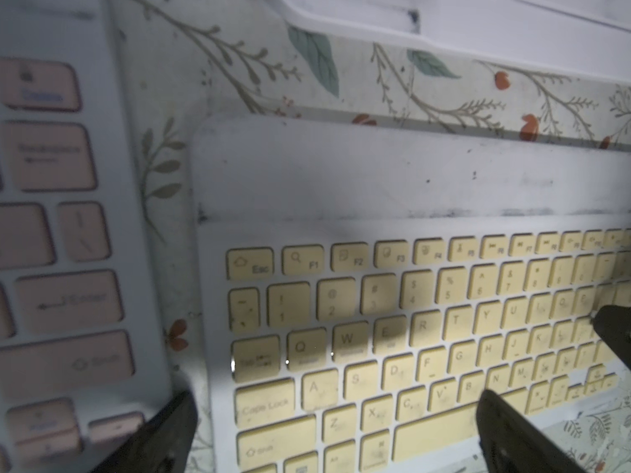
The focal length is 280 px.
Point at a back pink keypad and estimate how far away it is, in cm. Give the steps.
Pixel: (39, 234)
Edge pixels: (37, 60), (37, 465)
Size in pixels = 465 - 60 = 405 px
Actual size ≈ 10.4 cm
Depth = focal length * actual size / size in pixels = 280 * 10.4 / 405 = 7.2 cm
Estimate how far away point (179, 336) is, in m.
0.090
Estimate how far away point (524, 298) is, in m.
0.131
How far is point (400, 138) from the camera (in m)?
0.095
